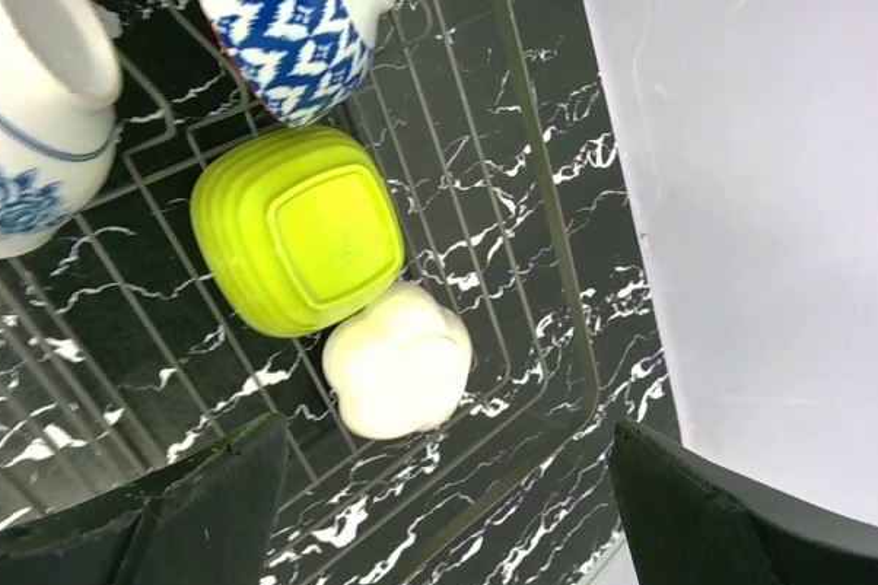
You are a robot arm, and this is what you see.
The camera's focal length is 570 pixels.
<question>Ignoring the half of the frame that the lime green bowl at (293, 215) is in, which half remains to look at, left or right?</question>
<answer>Right</answer>
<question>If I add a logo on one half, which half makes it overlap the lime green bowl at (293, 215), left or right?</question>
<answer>Left</answer>
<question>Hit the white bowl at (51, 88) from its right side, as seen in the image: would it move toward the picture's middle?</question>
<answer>No</answer>
